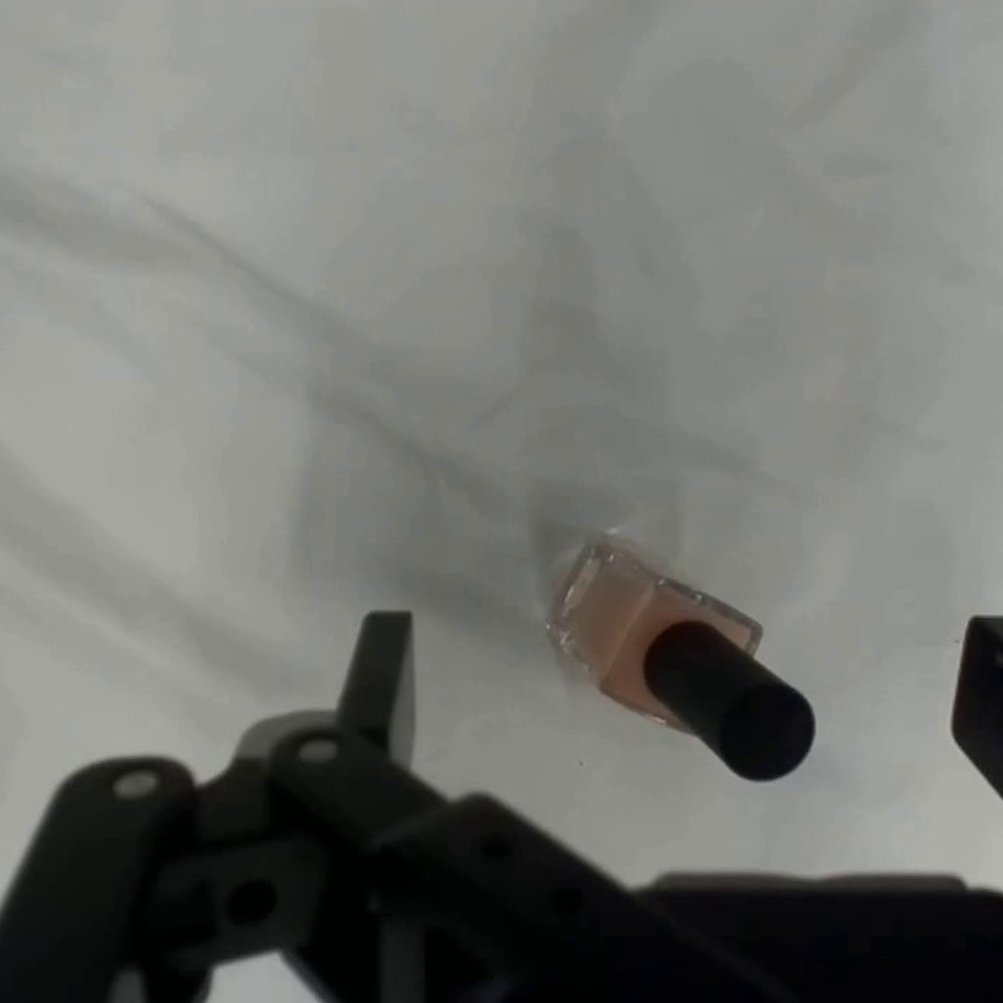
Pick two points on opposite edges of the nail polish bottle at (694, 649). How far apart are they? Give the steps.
Actual span ≈ 2.7 cm
Endpoints: (653, 718), (722, 603)
Apparent span = √((722 − 653)² + (718 − 603)²) = 134 px
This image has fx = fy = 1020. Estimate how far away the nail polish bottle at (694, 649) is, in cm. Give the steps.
Depth = focal length × actual span / apparent span = 1020 × 2.7 / 134 = 20.6 cm
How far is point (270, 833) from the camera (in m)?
0.11
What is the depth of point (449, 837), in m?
0.09
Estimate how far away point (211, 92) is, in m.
0.20
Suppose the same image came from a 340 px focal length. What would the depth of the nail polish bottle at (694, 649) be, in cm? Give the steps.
Depth = focal length × actual span / apparent span = 340 × 2.7 / 134 = 6.9 cm
